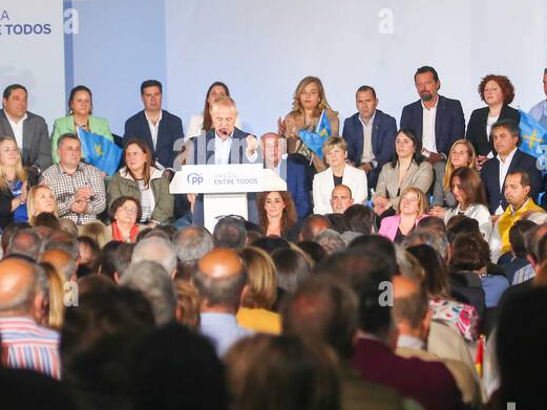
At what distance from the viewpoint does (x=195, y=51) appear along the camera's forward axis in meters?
11.2

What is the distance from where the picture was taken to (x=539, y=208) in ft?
26.3

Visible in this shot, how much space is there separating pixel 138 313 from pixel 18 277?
1.49 feet

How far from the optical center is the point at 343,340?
10.2 ft

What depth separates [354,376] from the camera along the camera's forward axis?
2.91 meters

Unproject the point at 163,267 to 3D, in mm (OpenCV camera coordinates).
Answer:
(-327, 187, 3952)

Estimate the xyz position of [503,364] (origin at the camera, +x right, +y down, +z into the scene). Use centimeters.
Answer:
(46, 32, 267)

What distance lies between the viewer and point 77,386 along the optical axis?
10.8 feet

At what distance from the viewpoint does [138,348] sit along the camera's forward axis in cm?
273

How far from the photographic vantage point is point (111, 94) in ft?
37.3

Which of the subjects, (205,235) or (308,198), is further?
(308,198)

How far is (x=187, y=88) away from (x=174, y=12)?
0.66 metres

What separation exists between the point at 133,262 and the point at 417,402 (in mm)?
1240

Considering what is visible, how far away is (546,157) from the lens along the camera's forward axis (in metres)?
8.81

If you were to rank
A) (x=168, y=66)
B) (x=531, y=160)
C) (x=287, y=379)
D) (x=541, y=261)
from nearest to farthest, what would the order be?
(x=287, y=379) < (x=541, y=261) < (x=531, y=160) < (x=168, y=66)

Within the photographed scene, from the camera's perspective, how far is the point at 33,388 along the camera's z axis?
225 cm

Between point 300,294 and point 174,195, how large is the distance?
18.7 ft

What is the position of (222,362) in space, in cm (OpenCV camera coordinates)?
(-10, 31, 262)

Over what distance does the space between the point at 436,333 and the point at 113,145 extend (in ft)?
19.1

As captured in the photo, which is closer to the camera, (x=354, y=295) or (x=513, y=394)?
(x=513, y=394)

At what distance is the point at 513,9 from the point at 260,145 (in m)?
3.59

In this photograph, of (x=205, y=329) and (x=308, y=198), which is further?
(x=308, y=198)

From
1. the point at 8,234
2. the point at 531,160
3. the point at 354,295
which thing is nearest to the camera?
the point at 354,295
